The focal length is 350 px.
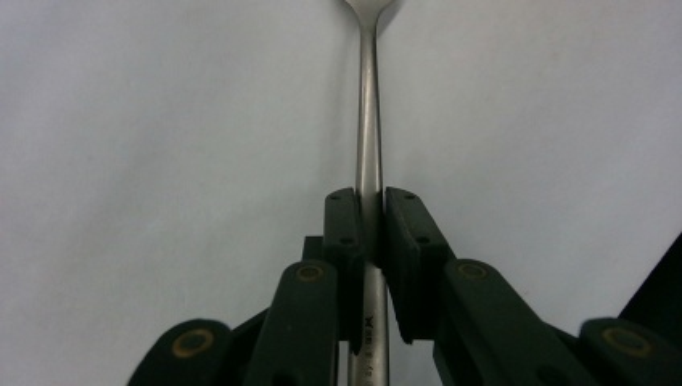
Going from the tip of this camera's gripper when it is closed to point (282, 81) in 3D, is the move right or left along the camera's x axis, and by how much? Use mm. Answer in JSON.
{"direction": "left", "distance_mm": 29}

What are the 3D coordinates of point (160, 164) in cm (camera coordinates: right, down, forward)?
(-6.1, -1.0, 11.7)

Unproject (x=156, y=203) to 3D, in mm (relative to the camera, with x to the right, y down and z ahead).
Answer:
(-62, 3, 118)

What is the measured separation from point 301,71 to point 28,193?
10.0 centimetres

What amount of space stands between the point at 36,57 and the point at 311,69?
0.089 m

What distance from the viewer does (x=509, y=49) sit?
122mm

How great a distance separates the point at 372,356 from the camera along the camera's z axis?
0.090m

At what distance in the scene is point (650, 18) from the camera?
125 mm

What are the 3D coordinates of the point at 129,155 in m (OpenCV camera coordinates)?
(-0.071, -0.013, 0.117)

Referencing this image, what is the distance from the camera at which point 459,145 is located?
4.85 inches

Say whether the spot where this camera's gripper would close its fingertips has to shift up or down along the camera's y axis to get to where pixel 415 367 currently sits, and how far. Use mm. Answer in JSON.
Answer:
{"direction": "down", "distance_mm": 55}

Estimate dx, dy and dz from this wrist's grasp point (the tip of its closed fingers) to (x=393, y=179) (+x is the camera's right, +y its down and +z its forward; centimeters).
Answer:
(0.9, -1.2, 0.9)

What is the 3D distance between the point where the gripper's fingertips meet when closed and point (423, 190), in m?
0.024

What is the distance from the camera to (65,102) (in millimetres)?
114

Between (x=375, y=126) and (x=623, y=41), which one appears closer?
(x=375, y=126)

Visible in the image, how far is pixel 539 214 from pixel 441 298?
79 mm

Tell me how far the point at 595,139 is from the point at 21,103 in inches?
7.79

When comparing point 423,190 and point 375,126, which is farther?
point 423,190

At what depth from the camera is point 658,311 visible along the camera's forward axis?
13.3cm

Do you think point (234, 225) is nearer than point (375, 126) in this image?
No

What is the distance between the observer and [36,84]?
11.3cm

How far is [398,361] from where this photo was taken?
12.5 centimetres

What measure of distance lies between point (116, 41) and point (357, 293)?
11.3 centimetres

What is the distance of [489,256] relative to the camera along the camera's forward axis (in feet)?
0.414
